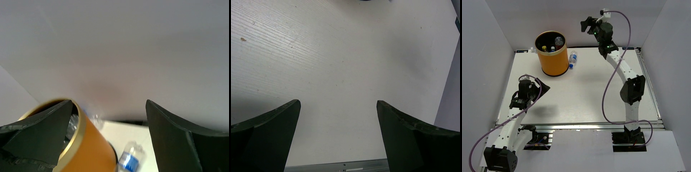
Report fingertip-to-bin at (89, 150) range.
=> 24.4 cm
